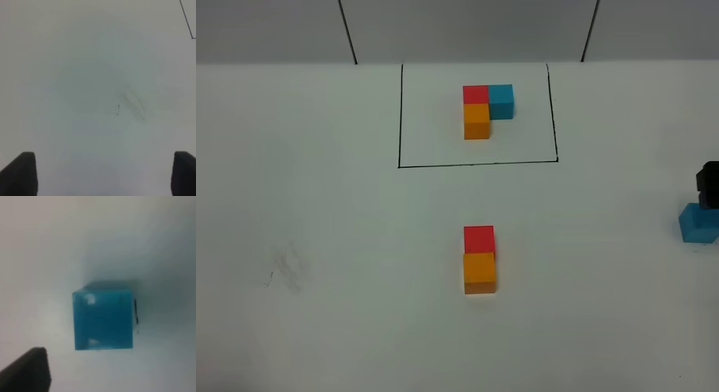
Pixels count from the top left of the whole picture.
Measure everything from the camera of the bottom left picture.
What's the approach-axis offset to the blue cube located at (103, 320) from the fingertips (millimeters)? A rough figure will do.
Approximately 44 mm.
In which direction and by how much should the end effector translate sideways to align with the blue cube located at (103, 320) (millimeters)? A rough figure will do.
21 mm to the left.
